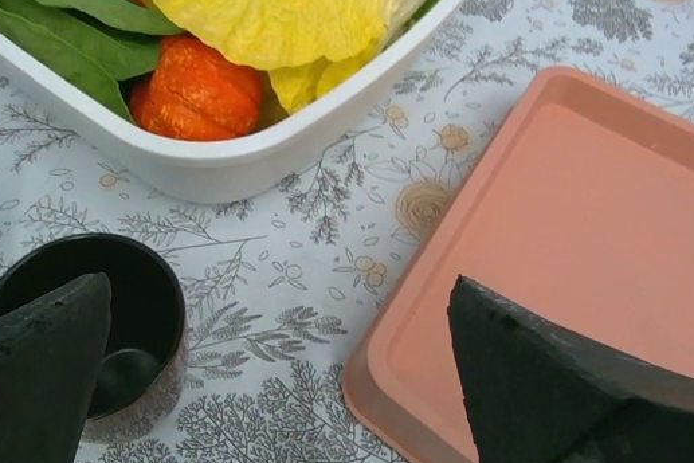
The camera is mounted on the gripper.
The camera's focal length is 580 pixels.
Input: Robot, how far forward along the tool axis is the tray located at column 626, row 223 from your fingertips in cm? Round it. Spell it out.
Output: Eleven centimetres
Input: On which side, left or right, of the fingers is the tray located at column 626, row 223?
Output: Right
